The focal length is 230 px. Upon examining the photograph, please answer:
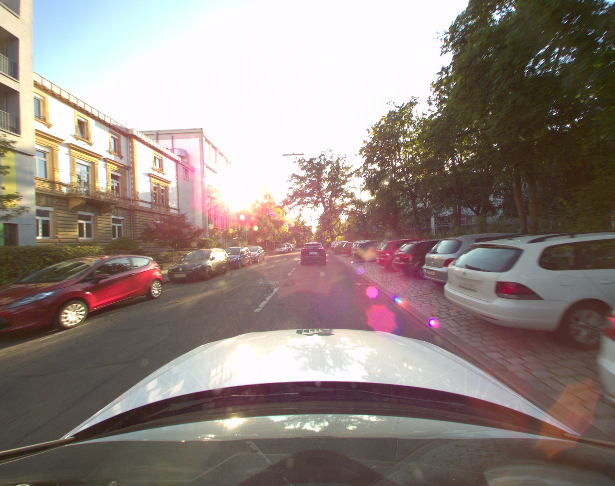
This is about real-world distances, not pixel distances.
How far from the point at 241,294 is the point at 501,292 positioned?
19.1ft

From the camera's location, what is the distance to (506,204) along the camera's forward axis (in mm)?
22348

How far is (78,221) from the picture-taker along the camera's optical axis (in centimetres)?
1683

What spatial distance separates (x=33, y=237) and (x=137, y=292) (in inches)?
468

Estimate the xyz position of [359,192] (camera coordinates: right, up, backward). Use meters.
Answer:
(4.90, 5.02, -23.84)

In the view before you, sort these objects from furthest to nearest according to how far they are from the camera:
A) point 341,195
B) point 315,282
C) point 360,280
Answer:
1. point 341,195
2. point 360,280
3. point 315,282

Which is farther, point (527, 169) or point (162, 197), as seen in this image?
point (162, 197)

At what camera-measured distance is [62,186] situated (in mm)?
15689

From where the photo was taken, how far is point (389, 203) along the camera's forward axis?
23038mm

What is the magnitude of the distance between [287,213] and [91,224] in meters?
28.3

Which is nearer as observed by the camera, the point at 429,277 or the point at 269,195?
the point at 429,277

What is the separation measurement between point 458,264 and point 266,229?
38.5 meters

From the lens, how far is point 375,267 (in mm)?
12772

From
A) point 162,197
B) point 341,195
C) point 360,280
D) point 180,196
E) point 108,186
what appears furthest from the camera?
point 341,195

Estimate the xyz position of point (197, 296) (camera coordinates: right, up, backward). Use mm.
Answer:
(-3380, -1602, -6822)

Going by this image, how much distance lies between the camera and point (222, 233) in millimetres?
37792

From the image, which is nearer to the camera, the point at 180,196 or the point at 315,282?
the point at 315,282

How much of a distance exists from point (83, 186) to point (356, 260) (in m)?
20.3

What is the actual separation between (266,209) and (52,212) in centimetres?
2705

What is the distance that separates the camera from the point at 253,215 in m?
40.5

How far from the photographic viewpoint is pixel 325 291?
7199 millimetres

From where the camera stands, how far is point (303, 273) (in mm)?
11123

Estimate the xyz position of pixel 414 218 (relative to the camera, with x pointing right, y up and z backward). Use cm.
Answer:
(806, 180, -1809)
